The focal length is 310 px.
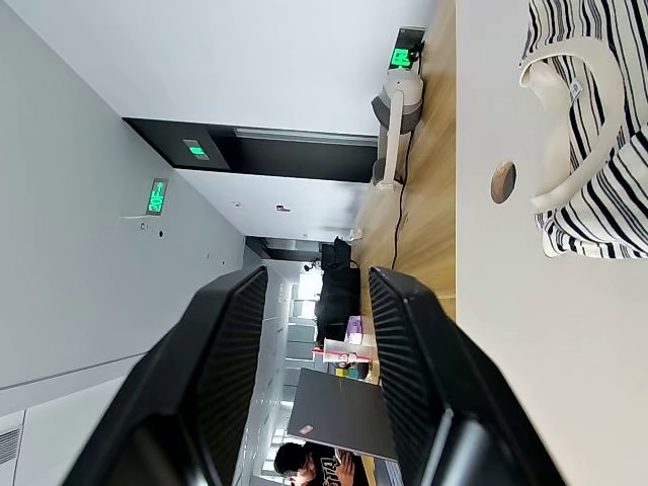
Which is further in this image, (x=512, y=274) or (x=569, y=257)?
(x=512, y=274)

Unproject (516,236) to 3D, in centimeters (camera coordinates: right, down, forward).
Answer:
(20.1, -2.4, 32.1)

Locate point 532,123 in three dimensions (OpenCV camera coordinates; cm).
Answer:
(21.0, -13.8, 31.1)

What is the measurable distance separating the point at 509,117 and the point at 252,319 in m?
0.397

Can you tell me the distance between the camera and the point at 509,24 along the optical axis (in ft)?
1.190

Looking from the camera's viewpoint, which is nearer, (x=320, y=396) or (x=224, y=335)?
(x=224, y=335)

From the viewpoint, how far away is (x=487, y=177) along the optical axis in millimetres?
389

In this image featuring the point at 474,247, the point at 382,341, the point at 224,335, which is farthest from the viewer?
the point at 474,247

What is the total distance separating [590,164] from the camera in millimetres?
229

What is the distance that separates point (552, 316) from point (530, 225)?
0.091 metres

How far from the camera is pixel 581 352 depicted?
0.231 metres

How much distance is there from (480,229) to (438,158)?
0.788ft

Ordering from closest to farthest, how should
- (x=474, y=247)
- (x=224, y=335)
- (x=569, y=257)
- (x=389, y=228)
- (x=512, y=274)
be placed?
(x=224, y=335)
(x=569, y=257)
(x=512, y=274)
(x=474, y=247)
(x=389, y=228)

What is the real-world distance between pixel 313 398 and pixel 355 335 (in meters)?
0.637

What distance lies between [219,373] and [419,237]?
0.634 meters

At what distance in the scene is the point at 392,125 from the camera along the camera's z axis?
0.717m

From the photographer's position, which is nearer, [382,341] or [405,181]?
[382,341]

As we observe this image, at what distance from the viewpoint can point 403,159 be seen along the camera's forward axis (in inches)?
32.28

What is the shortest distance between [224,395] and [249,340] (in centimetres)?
1.7

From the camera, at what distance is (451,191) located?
51.2cm

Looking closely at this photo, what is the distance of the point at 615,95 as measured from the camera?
21.1 centimetres

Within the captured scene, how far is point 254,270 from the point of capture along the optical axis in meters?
0.090

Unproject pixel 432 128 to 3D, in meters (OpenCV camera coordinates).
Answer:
(0.220, -0.268, 0.627)
